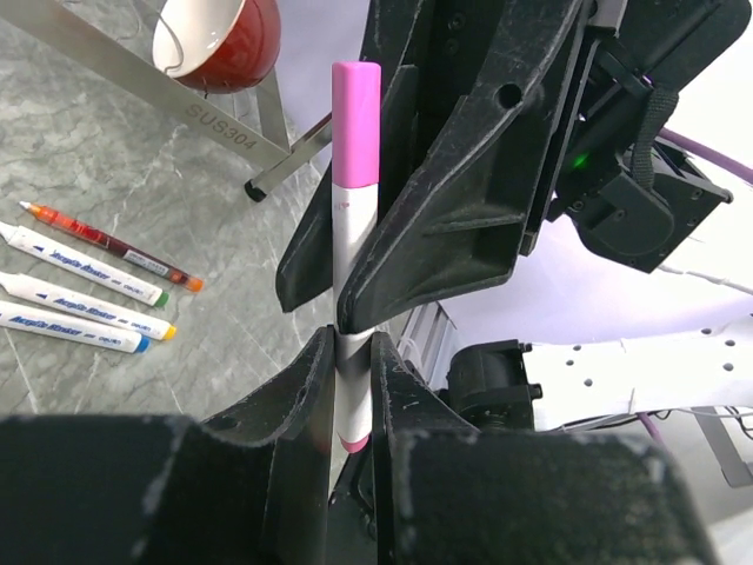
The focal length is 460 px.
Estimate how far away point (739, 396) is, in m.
0.34
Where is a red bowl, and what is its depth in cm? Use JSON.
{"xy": [228, 38], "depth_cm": 33.1}
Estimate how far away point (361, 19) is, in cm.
58.3
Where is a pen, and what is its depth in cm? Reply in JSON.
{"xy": [45, 214], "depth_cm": 27.0}
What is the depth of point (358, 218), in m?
0.12
